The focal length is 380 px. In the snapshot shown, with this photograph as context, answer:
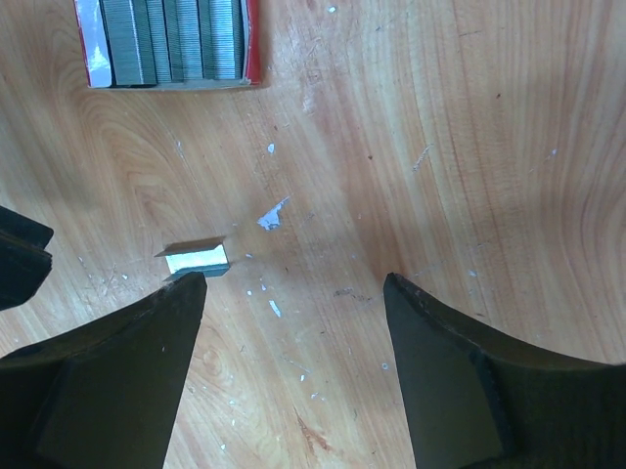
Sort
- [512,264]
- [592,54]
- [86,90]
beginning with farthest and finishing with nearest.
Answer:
[86,90], [512,264], [592,54]

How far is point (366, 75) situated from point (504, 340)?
92mm

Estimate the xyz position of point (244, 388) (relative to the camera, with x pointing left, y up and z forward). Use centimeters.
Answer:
(3.4, -7.9, 19.2)

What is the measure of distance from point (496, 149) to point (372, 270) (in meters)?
0.06

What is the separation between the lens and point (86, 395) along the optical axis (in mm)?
72

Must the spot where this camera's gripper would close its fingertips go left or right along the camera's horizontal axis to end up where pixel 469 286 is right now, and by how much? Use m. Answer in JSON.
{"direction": "right", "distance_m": 0.067}

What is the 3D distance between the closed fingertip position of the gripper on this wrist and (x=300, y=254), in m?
0.01

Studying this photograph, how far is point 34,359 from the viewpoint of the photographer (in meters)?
0.07

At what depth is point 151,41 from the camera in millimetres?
136

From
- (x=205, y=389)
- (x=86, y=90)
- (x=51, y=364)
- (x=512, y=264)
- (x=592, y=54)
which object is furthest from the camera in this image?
(x=205, y=389)

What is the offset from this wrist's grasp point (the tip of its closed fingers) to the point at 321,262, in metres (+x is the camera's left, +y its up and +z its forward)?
(-0.011, 0.007, 0.008)

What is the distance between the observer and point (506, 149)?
0.12 meters

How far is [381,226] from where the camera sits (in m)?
0.14

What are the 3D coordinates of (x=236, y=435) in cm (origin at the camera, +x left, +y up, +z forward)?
(4.0, -11.1, 20.5)

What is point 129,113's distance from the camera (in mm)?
157

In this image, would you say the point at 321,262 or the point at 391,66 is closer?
the point at 391,66

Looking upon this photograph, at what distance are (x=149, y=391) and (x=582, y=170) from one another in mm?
146

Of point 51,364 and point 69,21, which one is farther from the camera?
point 69,21

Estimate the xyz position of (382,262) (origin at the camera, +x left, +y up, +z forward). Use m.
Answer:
(-0.029, -0.012, 0.150)

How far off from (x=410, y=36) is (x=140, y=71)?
0.10 metres

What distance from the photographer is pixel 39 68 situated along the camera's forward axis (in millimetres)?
161

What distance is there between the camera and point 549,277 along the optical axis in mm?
135

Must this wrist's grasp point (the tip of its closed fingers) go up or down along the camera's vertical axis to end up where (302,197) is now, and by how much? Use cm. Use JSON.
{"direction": "up", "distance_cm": 3.3}

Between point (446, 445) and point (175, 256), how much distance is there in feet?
0.44

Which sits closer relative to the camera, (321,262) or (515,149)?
(515,149)

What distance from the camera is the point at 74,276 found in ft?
0.64

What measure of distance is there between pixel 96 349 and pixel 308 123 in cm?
9.9
